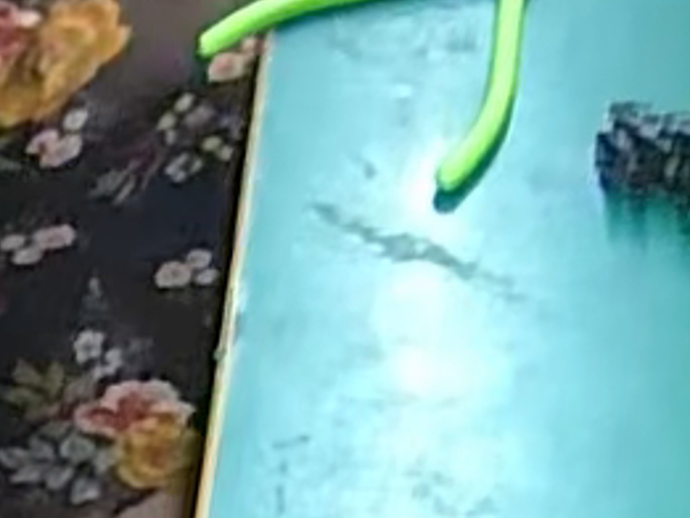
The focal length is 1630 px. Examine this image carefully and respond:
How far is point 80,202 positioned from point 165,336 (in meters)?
0.126

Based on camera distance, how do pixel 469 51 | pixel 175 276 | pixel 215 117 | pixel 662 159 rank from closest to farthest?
pixel 662 159
pixel 469 51
pixel 215 117
pixel 175 276

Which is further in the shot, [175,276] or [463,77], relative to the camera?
[175,276]

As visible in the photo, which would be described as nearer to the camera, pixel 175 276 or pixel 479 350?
pixel 479 350

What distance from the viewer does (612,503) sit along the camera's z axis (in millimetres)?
457

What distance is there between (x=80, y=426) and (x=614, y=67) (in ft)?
1.811

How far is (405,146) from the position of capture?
1.799ft

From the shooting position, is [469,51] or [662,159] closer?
[662,159]

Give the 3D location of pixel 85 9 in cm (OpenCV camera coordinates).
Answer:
(-12.9, -12.4, 80.3)

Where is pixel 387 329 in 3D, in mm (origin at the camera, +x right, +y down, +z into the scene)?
(13, 21, 496)

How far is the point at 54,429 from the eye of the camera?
3.357 ft

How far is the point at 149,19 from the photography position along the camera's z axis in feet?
2.661

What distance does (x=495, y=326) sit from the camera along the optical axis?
1.631ft

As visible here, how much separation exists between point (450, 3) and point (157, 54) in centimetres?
25.9

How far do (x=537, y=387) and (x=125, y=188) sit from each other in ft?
1.471

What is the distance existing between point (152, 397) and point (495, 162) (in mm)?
525

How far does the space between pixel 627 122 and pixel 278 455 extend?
162mm

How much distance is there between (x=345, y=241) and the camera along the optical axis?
518 mm

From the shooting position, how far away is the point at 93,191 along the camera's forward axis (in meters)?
0.885

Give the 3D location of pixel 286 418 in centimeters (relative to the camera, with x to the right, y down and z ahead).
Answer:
(-1.7, 4.7, 47.6)

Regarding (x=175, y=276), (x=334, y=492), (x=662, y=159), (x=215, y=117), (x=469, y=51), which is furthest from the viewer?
(x=175, y=276)

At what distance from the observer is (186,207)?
35.73 inches

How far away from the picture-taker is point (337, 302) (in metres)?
0.503
